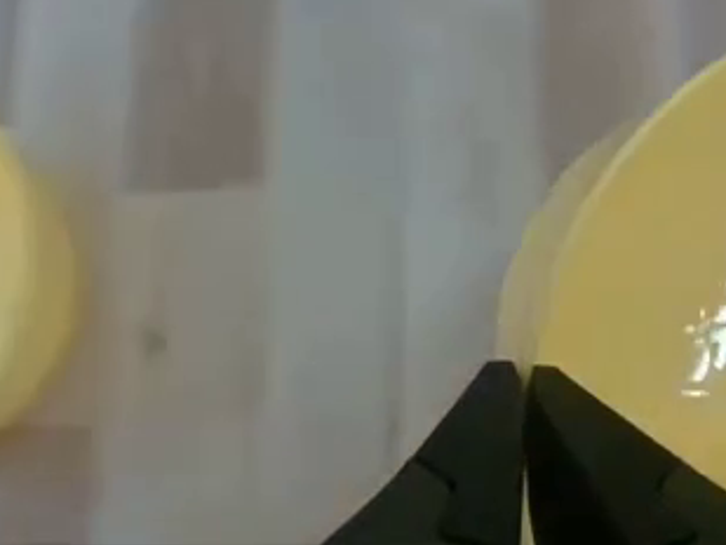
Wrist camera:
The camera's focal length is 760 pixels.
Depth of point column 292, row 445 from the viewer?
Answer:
9.2 inches
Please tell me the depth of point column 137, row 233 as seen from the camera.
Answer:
10.1 inches
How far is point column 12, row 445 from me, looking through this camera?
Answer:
9.9 inches
